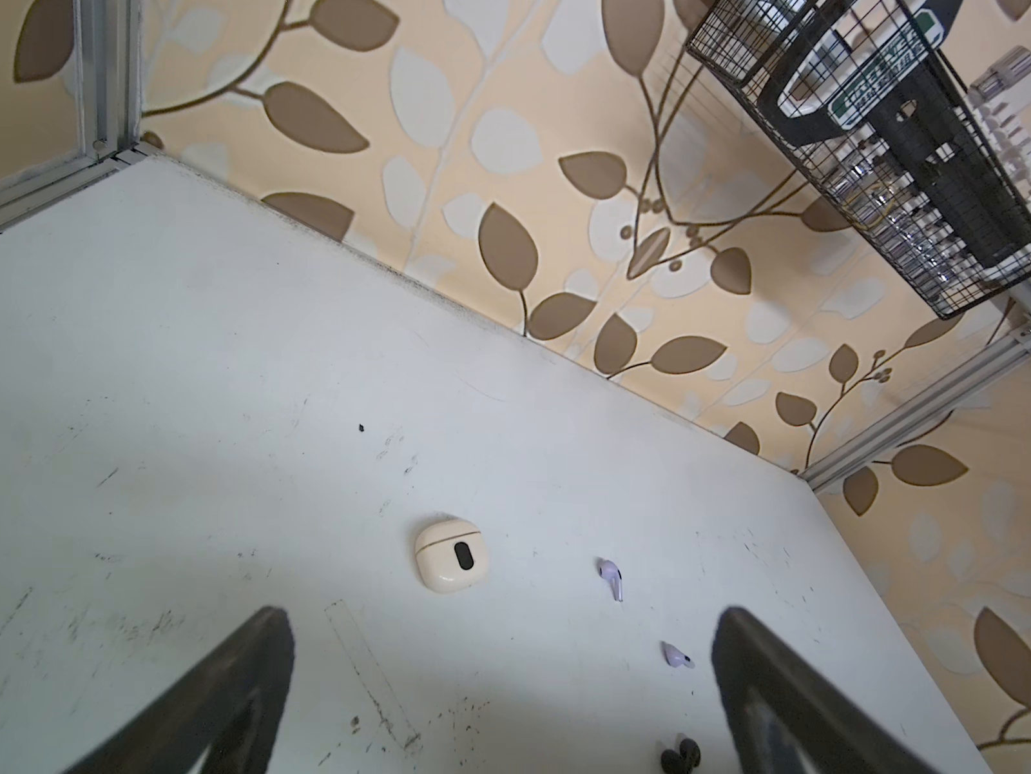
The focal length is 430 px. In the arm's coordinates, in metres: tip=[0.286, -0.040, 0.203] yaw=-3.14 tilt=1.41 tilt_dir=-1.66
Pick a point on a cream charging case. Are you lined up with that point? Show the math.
Cream charging case: pixel (452, 552)
Spot straight below the gripper: below the picture
Offset right in the picture ≈ 0.058 m
Offset up in the picture ≈ 0.132 m
Picture right, in the arm's axes = (cos(yaw), sin(yaw)) = (cos(-3.14), sin(-3.14)) = (-1.000, -0.002)
Picture up, in the arm's axes = (-sin(yaw), cos(yaw)) = (0.002, -1.000)
Move = offset right × picture right + offset up × picture up = 0.058 × (-1.000, -0.002) + 0.132 × (0.002, -1.000) = (-0.058, -0.132) m
Target = tip + move = (0.286, -0.040) + (-0.058, -0.132) = (0.228, -0.172) m
Distance to move = √((-0.058)² + (-0.132)²) = 0.144 m
Lined up (within 0.02 m)? 0.144 ≥ 0.02, so no
